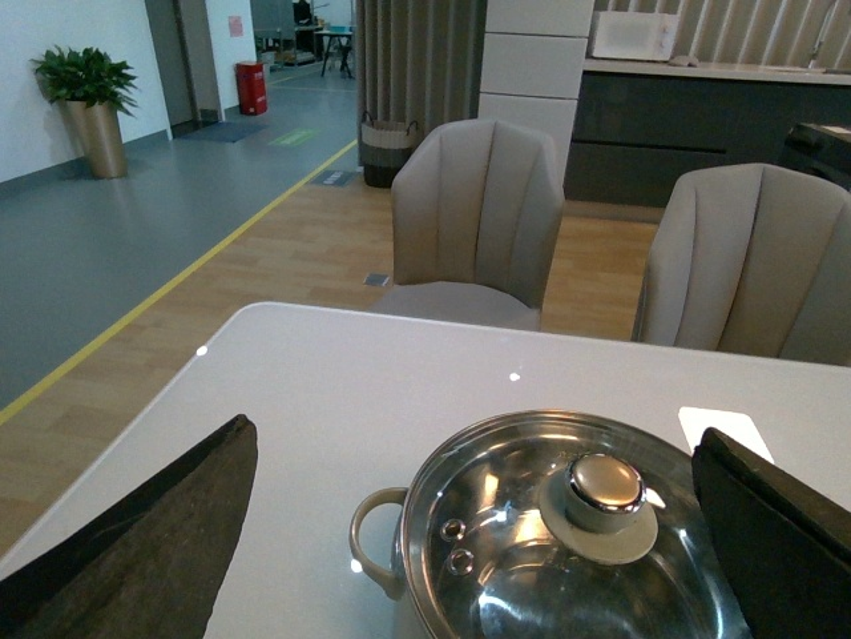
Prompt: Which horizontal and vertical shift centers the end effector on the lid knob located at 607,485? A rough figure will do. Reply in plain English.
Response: Just 10 centimetres right and 16 centimetres down.

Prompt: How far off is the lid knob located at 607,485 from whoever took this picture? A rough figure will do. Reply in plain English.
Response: I'd say 30 centimetres.

